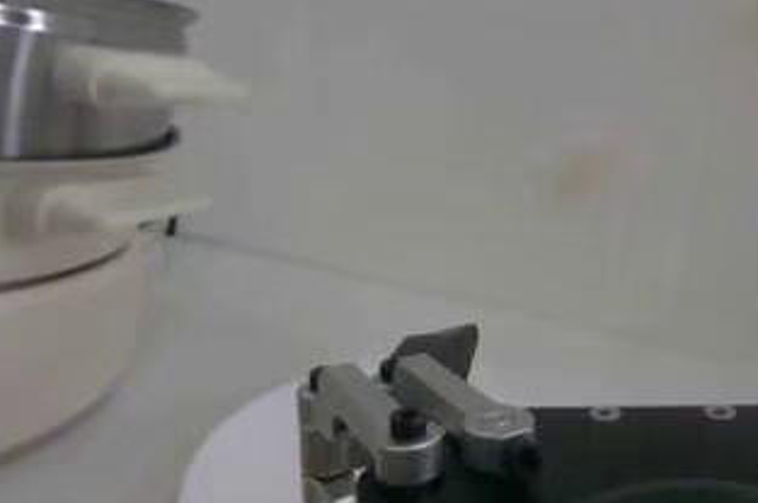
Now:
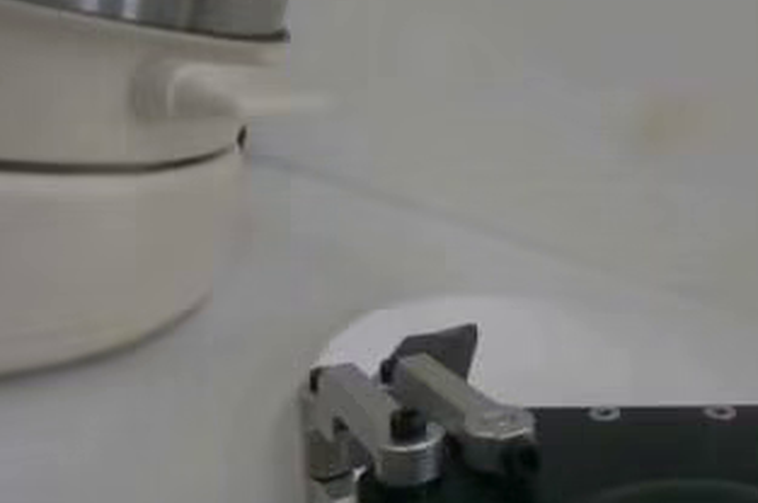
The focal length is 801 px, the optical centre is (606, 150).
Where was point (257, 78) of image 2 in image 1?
[138, 189]
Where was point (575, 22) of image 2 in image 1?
[486, 83]
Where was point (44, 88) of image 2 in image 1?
out of view
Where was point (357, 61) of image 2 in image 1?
[281, 134]
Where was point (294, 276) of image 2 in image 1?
[213, 353]
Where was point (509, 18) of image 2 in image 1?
[423, 83]
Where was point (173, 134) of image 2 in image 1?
[61, 248]
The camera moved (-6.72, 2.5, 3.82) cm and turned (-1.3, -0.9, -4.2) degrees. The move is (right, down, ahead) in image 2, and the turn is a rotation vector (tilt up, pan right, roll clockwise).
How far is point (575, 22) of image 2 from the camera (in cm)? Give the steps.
Same point in image 1: (486, 83)
Lens distortion: small
Corrected for the turn = (486, 83) rotated by (1.3, 0.9, 4.2) degrees = (504, 57)
Shift in x = 504 - 575 = -71 px
Pixels from centre = 504 - 606 = -102 px
Depth = (focal length * move right - pixels from centre * move ahead) / shift = (801 * (-6.72) - (-102) * 3.82) / (-71) = (-5382.72 - (-389.64)) / (-71) = -4993.08 / (-71) = 70.3 cm
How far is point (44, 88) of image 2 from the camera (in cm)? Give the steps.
Same point in image 1: out of view, so can't triangulate
Depth by eye ~ 27.8 cm
